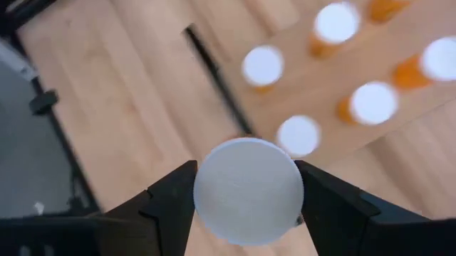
Q: distance from camera to the white cap located at <263, 60>? Reply in plain English.
A: The estimated depth of the white cap located at <263, 60> from the camera is 268 millimeters.
Q: Planning a pinch grasp on the white cap located at <263, 60>: how wide is it? Reply in plain English.
A: A gripper closing on the white cap located at <263, 60> needs an opening of about 47 millimeters.
